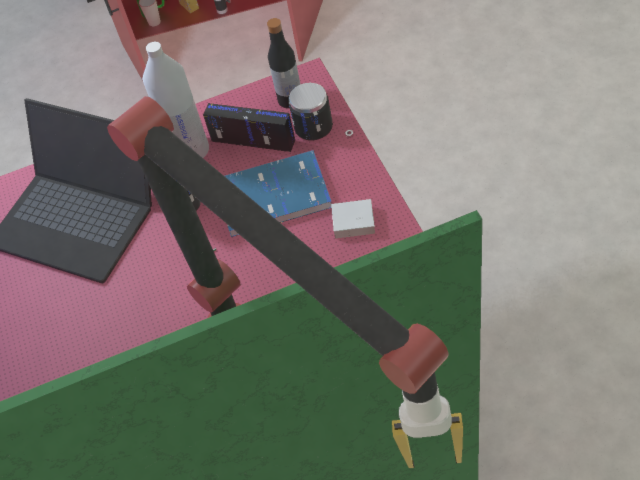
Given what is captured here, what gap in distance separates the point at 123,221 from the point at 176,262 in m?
0.165

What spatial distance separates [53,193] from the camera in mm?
2107

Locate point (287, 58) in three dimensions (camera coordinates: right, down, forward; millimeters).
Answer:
(-71, -396, 2072)

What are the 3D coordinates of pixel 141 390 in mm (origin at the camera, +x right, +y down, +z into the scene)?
(-291, 246, 1548)

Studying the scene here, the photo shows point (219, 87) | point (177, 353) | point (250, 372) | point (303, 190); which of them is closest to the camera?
point (177, 353)

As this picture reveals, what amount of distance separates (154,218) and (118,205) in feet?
0.289

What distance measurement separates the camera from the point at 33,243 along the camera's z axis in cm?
203.1

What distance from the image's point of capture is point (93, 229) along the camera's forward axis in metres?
2.031

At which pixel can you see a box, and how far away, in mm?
(249, 127), 2075 mm

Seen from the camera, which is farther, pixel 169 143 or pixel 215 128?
pixel 215 128

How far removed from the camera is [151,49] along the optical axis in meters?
1.897

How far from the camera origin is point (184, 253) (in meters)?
1.623

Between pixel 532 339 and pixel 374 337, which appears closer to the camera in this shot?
pixel 374 337

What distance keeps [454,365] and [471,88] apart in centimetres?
170.1

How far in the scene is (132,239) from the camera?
201.5cm

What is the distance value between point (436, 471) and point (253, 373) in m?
0.831

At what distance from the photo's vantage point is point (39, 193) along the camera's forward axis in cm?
211.4

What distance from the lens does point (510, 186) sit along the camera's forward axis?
3106mm
